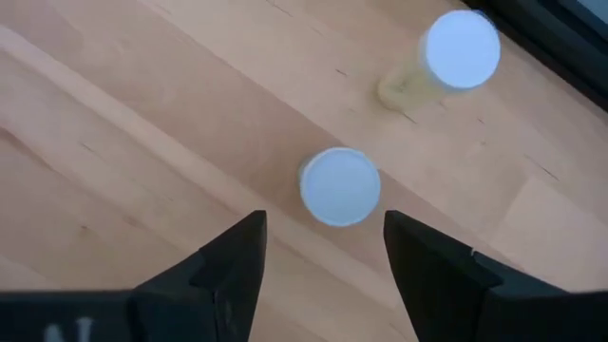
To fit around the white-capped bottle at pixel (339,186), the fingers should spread 3 centimeters.
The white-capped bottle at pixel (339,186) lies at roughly 10 centimeters from the camera.
